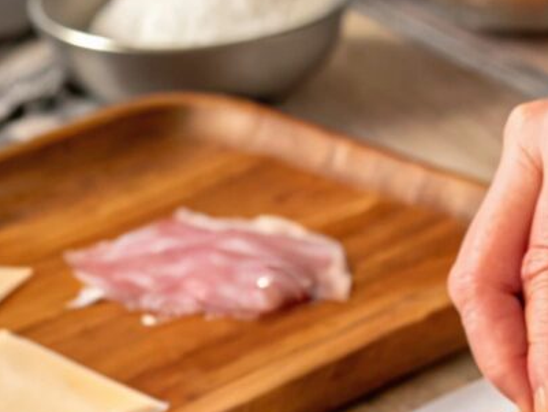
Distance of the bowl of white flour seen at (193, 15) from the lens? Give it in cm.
94.6 centimetres
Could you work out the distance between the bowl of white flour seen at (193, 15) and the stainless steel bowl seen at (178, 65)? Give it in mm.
21 millimetres
